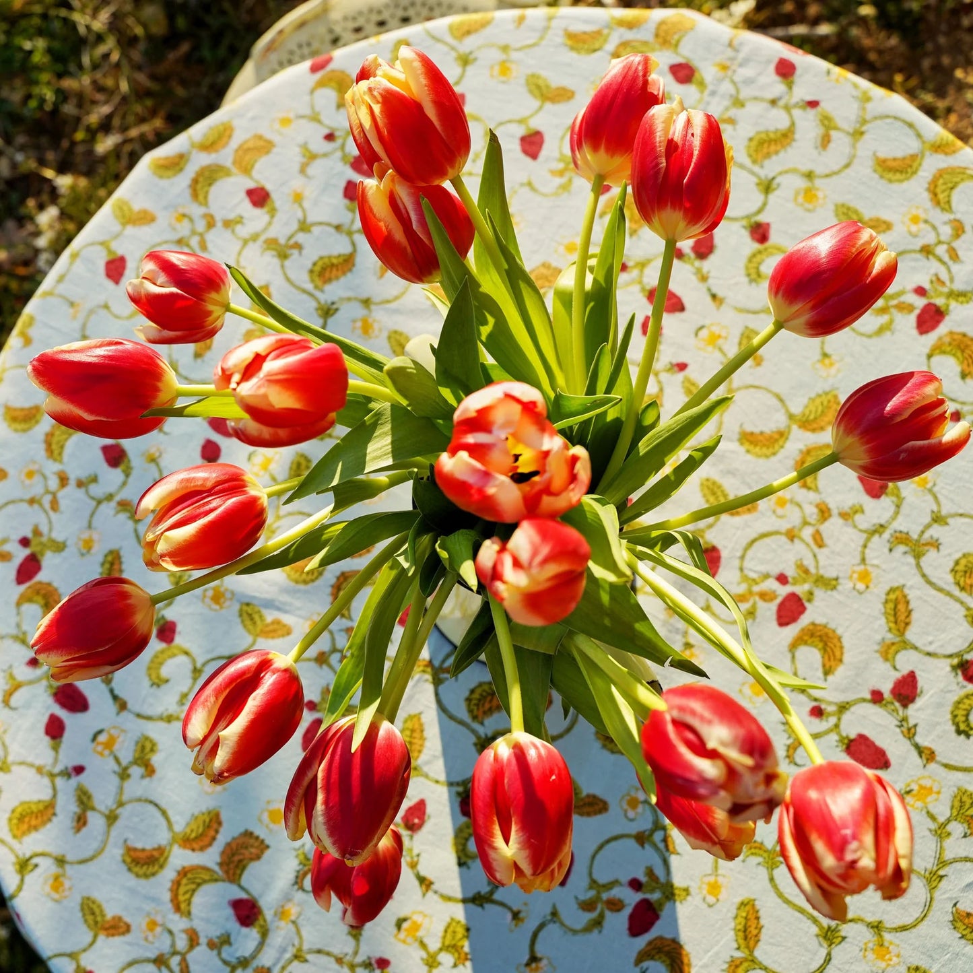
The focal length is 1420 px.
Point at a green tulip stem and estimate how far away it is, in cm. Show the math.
Pixel: (643, 367)
Edges: (602, 491), (675, 240)
Apparent size = sqrt((675 - 602)^2 + (491 - 240)^2) = 261 px
True size: about 11.5 cm
Depth = focal length * true size / apparent size = 1420 * 11.5 / 261 = 62.6 cm
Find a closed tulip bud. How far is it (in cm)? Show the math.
Pixel: (522, 813)
Edges: (515, 732), (528, 890)
Apparent size = sqrt((528 - 515)^2 + (890 - 732)^2) = 159 px
True size: about 6.1 cm
Depth = focal length * true size / apparent size = 1420 * 6.1 / 159 = 54.5 cm
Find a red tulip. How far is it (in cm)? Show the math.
Pixel: (844, 835)
Edges: (822, 765), (861, 891)
Apparent size = sqrt((861 - 822)^2 + (891 - 765)^2) = 132 px
True size: about 4.9 cm
Depth = focal length * true size / apparent size = 1420 * 4.9 / 132 = 52.7 cm
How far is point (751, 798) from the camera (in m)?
0.510
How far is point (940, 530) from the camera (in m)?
0.819
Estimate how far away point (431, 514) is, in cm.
61.7
